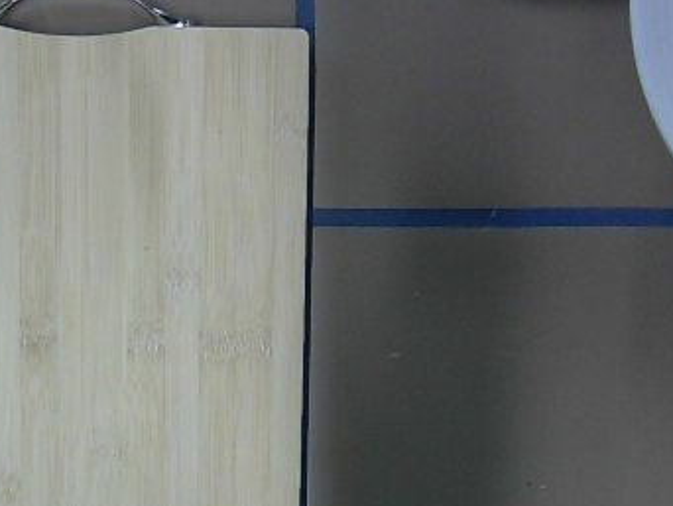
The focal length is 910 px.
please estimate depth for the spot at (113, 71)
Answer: 0.472m
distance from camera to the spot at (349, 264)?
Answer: 0.493m
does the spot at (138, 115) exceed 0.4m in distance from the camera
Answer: yes
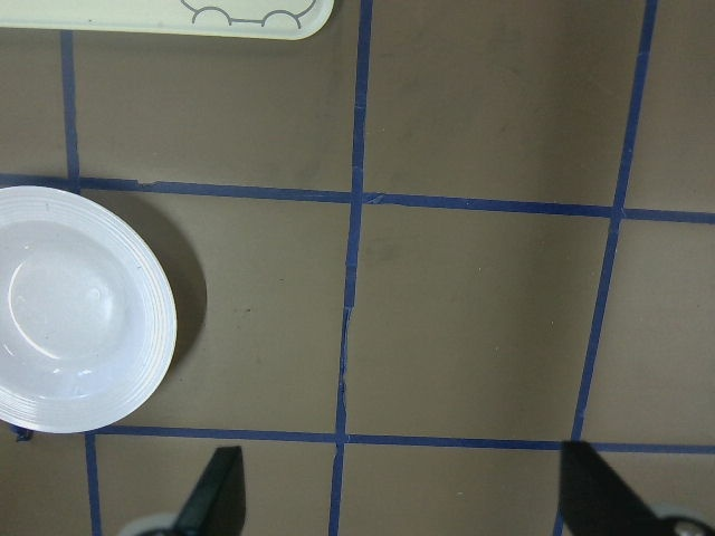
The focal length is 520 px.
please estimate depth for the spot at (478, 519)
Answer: 0.545m
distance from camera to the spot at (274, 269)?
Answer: 0.475m
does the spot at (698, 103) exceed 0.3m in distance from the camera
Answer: yes
